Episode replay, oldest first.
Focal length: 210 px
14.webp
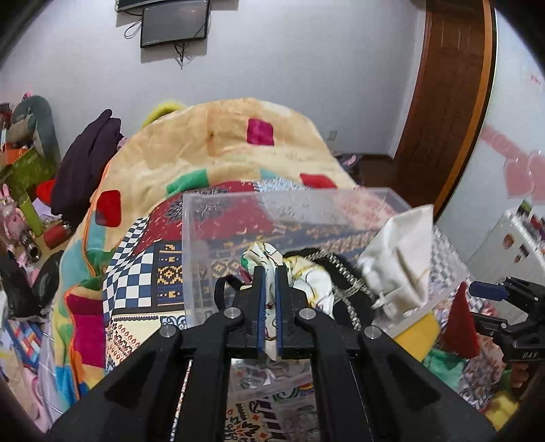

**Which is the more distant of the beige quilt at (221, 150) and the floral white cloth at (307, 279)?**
the beige quilt

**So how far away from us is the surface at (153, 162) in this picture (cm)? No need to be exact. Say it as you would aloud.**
forty-nine centimetres

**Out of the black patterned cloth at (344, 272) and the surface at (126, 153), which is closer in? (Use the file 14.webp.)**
the black patterned cloth at (344, 272)

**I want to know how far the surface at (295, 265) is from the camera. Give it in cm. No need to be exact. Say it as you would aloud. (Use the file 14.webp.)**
fourteen centimetres

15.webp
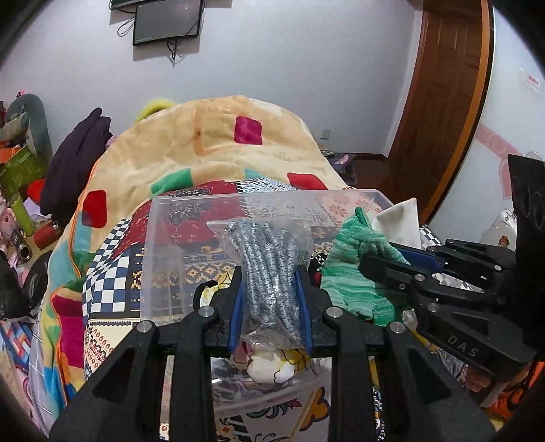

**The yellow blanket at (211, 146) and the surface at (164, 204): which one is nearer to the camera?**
the surface at (164, 204)

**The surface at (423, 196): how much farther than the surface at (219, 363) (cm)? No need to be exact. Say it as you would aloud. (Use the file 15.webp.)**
one hundred forty-seven centimetres

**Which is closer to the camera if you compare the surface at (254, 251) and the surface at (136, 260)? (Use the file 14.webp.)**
the surface at (254, 251)

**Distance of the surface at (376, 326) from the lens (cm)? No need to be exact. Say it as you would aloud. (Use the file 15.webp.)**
seven centimetres

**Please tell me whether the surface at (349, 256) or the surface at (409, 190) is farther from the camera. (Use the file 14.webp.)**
the surface at (409, 190)

